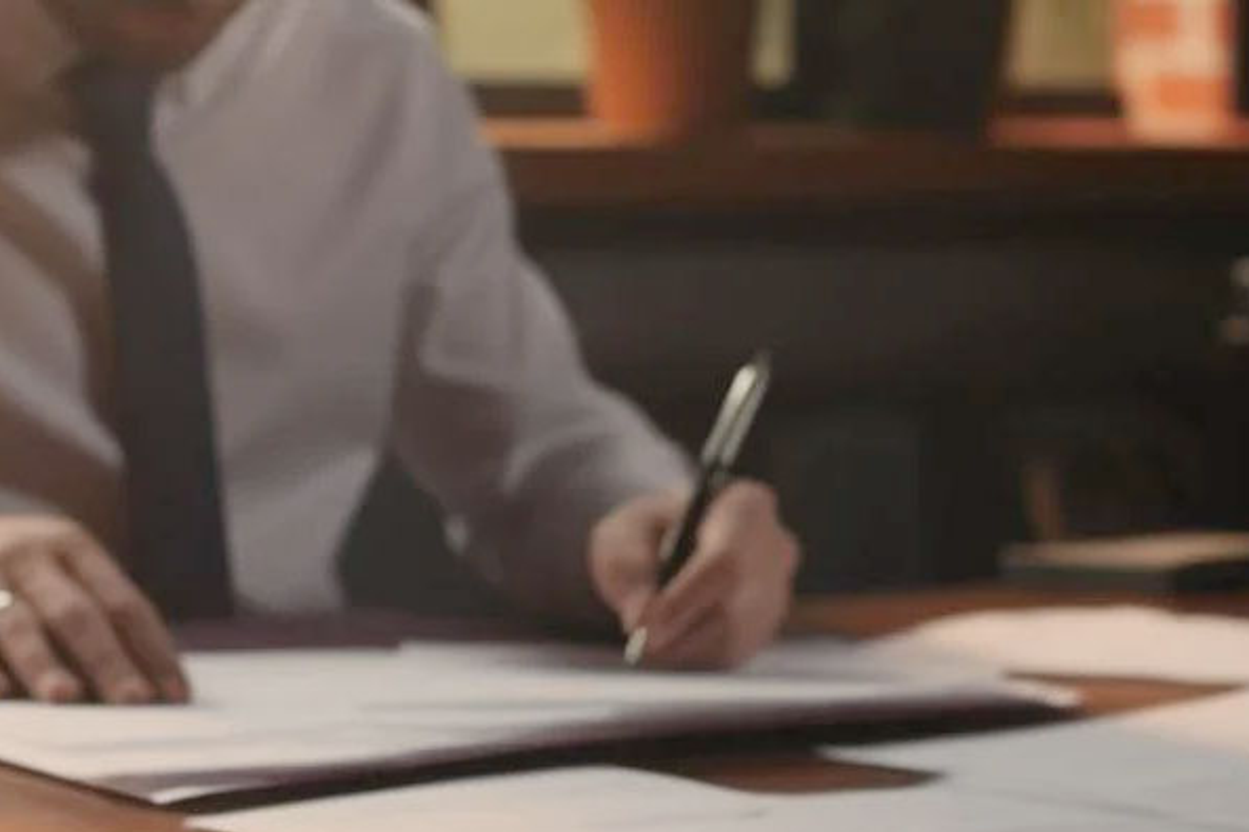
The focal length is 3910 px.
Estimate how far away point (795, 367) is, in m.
2.235
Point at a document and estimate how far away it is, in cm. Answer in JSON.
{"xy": [390, 708], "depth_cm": 128.5}
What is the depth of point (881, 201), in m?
2.240
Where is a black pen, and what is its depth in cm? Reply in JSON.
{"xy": [710, 479], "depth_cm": 145.3}
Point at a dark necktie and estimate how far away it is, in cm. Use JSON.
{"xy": [154, 352], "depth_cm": 163.0}
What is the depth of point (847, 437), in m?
2.255
